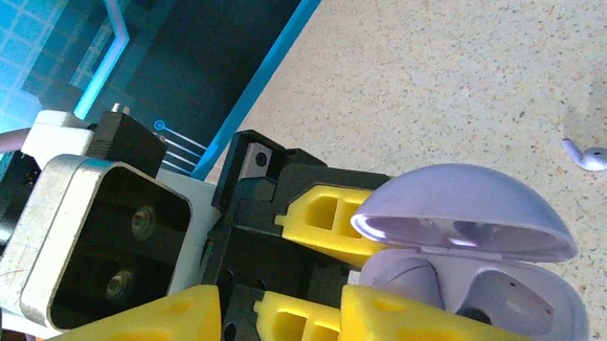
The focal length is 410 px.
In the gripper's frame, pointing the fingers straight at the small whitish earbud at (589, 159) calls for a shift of 19.4 cm to the right and 4.3 cm down.
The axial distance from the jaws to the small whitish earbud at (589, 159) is 15.6 cm.
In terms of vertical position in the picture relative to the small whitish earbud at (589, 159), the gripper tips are further down.
